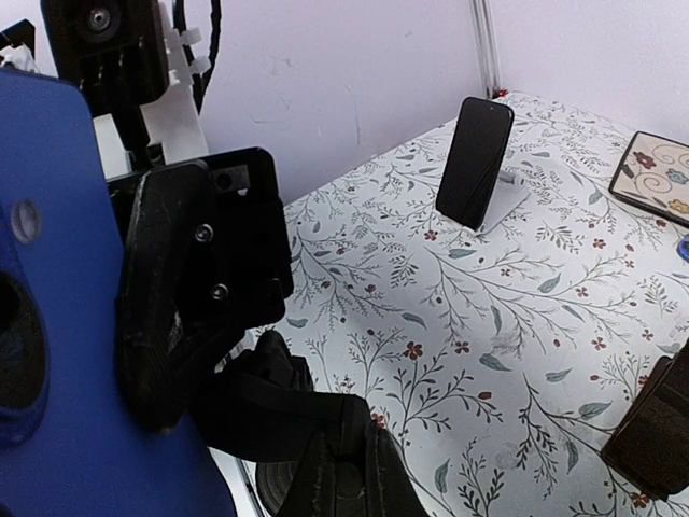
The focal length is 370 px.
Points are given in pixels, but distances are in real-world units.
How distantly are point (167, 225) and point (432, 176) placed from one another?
0.500 metres

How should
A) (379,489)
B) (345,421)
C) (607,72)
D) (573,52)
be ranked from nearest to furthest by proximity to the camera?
(379,489) < (345,421) < (607,72) < (573,52)

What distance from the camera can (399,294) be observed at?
1.286ft

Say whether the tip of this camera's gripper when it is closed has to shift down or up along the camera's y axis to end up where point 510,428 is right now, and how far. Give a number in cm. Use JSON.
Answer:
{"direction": "down", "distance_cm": 8.6}

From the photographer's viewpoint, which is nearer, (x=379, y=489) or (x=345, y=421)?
(x=379, y=489)

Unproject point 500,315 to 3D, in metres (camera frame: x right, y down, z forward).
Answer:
(0.150, 0.057, 0.334)

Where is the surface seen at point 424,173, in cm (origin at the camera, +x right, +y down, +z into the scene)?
(12.1, -12.8, 54.9)

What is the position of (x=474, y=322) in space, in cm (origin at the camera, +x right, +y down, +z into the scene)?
(12.4, 6.4, 33.8)

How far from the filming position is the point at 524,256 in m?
0.375

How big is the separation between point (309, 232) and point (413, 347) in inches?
9.76

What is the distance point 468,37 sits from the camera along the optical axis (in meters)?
0.668

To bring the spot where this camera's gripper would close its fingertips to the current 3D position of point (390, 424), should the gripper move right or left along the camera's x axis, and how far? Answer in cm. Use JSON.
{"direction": "right", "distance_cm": 3.6}

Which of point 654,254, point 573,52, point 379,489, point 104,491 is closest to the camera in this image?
point 104,491

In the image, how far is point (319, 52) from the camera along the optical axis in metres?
0.559

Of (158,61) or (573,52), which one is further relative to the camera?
(573,52)

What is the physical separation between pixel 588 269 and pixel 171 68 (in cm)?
40.0

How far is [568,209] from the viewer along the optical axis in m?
0.404

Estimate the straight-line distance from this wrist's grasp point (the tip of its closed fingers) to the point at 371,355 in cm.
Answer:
25.7

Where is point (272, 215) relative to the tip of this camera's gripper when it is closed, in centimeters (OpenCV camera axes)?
(-2.9, -6.8, 4.5)

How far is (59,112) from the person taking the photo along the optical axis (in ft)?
0.153

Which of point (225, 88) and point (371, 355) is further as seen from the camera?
point (225, 88)

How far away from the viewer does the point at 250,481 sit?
10.87 inches

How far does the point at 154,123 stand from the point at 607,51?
69.3cm

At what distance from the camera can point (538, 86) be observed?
642mm

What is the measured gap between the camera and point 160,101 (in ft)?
0.389

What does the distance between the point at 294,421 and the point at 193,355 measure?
3.3 centimetres

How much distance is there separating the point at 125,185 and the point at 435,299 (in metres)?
0.321
